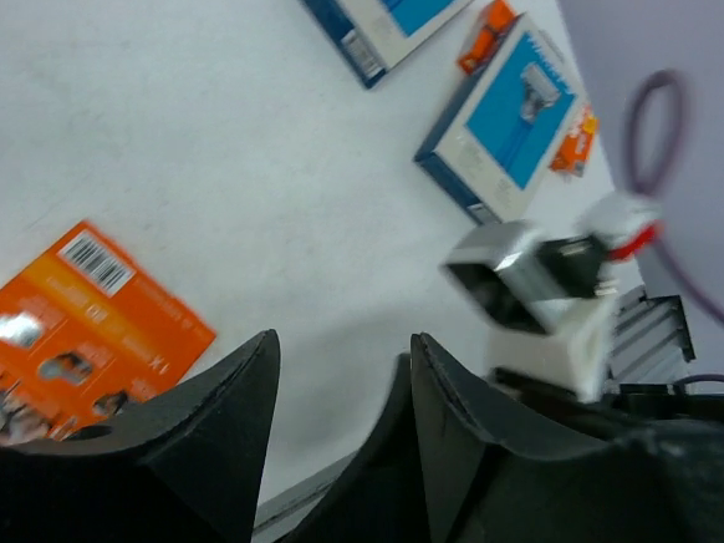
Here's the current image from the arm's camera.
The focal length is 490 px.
What distance is the point at (436, 448) from the camera at (meters)? -> 0.103 metres
Depth reading at the point at (183, 150) (meters)? -> 0.331 metres
Say the depth of the point at (246, 130). (in meters) -> 0.360 metres
closer to camera: the point at (40, 197) or the point at (330, 334)? -> The point at (40, 197)
How much distance separates the camera from the point at (151, 350) (meters)? -> 0.273 metres
Estimate depth: the point at (152, 202). (in meters) -> 0.313 metres
